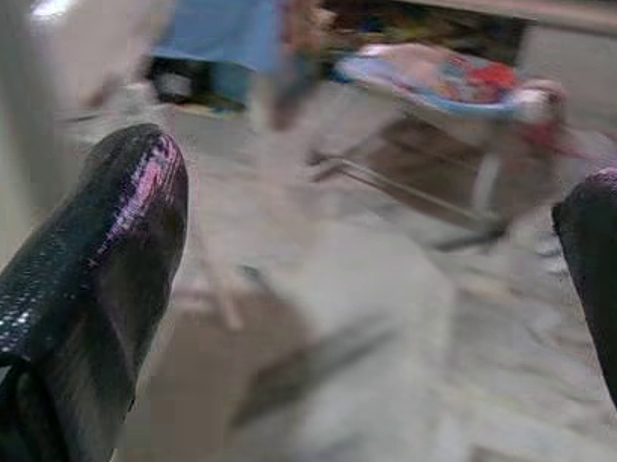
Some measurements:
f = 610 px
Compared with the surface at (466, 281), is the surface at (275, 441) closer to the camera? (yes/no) Yes
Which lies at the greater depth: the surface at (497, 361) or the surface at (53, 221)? The surface at (497, 361)
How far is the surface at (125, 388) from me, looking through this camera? Around 7.4cm
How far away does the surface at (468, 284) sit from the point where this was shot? Around 124.9cm
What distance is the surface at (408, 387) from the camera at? Around 105.4cm
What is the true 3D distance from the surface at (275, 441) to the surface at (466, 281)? Around 51.8cm
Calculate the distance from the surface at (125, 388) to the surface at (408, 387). Around 102.7cm
